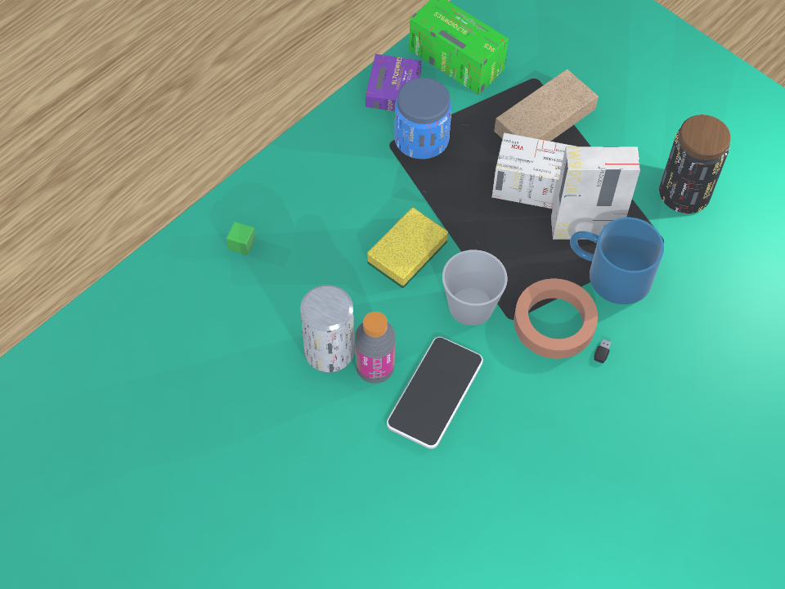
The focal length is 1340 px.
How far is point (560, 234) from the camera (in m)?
1.856
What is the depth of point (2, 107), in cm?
300.3
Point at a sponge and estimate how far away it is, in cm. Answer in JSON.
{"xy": [407, 247], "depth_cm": 182.7}
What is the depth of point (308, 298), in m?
1.676
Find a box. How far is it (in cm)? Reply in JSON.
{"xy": [458, 44], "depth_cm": 195.2}
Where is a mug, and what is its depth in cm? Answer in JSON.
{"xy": [625, 253], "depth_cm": 185.3}
